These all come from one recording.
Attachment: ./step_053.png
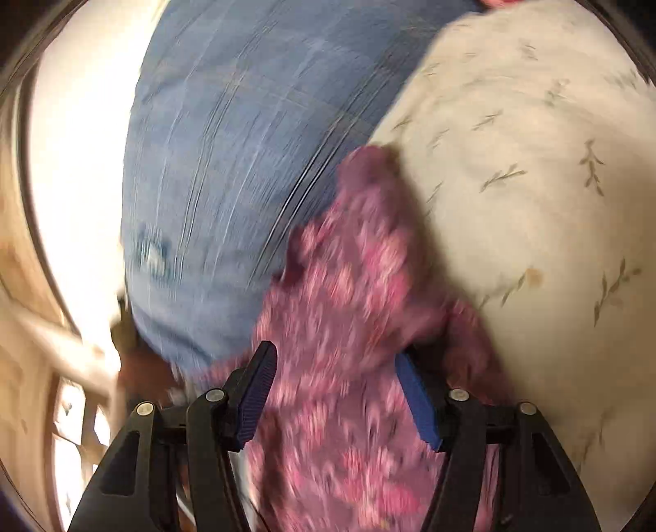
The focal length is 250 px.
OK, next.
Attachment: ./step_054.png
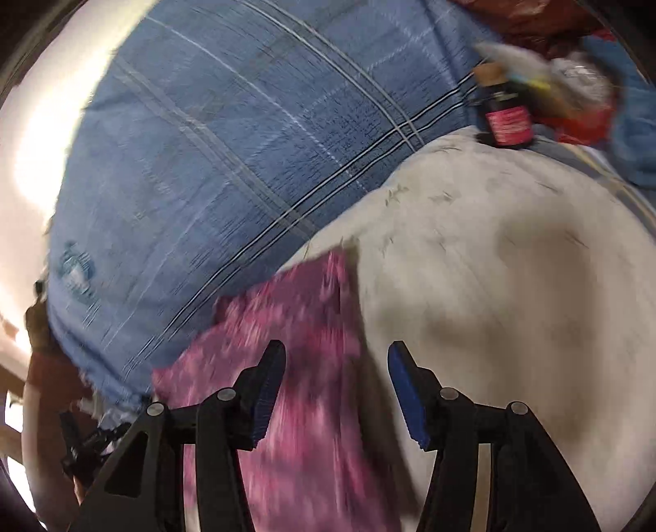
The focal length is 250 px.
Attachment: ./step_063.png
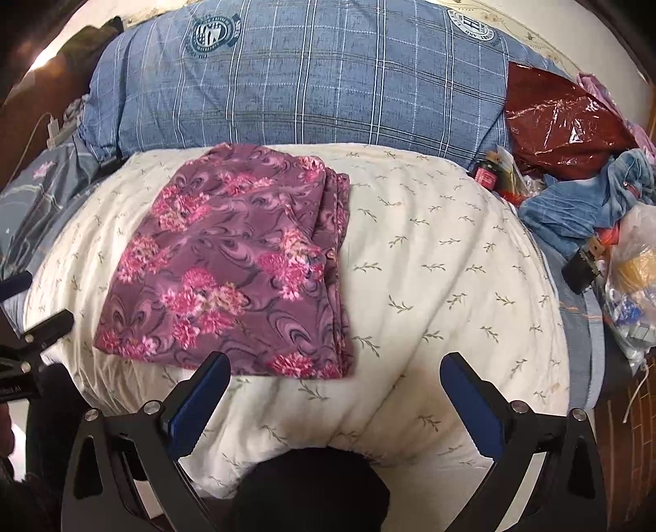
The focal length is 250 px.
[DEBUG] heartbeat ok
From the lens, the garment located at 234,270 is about 6.6 in away.
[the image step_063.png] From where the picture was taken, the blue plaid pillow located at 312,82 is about 15.1 in away.
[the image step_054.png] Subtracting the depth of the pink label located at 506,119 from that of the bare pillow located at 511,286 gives -1.5 in.
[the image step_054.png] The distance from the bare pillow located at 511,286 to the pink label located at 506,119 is 6.8 in.
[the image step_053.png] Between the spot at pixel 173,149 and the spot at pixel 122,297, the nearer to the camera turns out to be the spot at pixel 173,149.
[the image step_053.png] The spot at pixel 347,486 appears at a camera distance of 5.0 in.
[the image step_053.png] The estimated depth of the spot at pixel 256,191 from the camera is 12.5 in.
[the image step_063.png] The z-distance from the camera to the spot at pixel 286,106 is 16.2 in.
